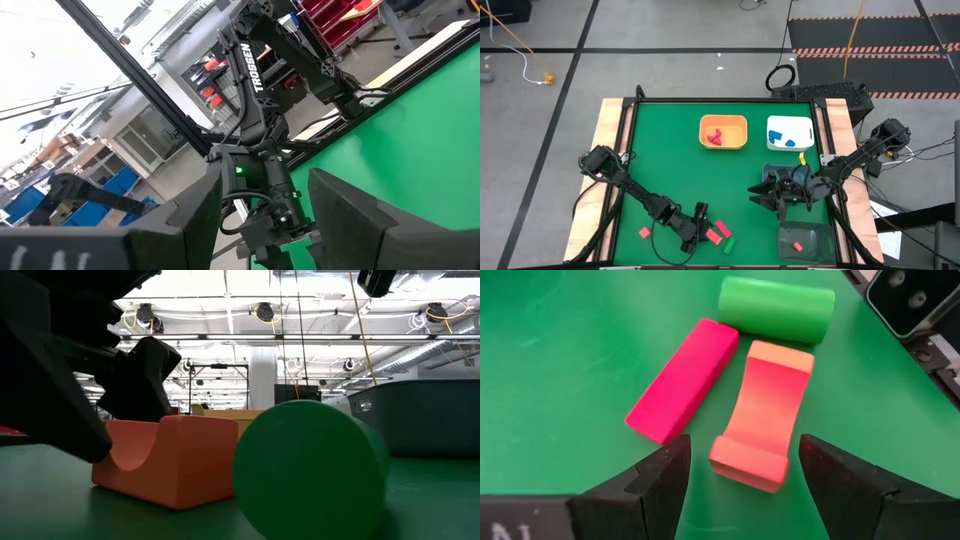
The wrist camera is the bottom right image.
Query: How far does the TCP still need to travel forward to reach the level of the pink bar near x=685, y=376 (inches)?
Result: Approximately 1.0 in.
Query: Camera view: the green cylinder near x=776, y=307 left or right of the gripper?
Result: Right.
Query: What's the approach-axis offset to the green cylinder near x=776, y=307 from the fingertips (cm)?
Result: Approximately 3.9 cm.
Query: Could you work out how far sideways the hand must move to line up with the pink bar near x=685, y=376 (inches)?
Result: Left: 1.1 in.
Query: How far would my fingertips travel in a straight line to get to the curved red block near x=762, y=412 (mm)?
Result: Approximately 18 mm.
